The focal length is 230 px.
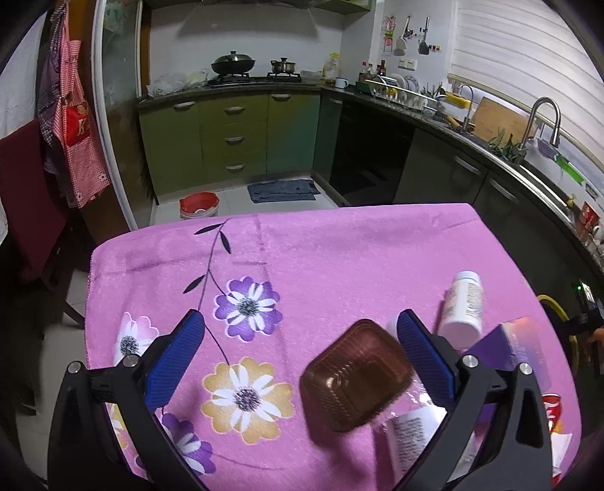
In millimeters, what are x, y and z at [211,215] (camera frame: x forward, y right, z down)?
(1225, -494, -184)

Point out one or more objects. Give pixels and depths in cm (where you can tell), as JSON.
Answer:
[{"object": "red-and-white packet", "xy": [553, 408]}, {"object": "brown plastic tray", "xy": [355, 374]}, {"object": "red bucket", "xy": [198, 204], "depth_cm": 127.9}, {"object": "printed paper wrapper", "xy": [412, 434]}, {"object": "pink flowered tablecloth", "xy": [302, 257], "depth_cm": 25.2}, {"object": "dark red chair", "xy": [34, 204]}]

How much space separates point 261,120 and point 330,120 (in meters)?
0.471

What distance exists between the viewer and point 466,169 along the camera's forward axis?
685mm

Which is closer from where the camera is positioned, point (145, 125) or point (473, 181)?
point (473, 181)

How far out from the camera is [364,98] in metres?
1.085

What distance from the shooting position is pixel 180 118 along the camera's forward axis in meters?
1.152

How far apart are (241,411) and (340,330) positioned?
4.41 inches

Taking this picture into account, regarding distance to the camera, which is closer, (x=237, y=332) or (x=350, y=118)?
(x=237, y=332)

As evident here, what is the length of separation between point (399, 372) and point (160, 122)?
1606 mm

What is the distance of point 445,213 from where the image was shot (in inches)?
13.18

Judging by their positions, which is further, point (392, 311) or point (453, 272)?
point (453, 272)

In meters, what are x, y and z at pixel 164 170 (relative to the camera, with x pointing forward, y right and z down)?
(1.340, -0.930, -0.535)

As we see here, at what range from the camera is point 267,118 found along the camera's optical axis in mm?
1397

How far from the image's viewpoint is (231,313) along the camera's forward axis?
0.203 m

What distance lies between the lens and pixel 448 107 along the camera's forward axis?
1.042 m

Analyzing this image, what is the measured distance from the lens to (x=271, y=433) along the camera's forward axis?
0.430ft

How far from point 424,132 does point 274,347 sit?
1020 mm
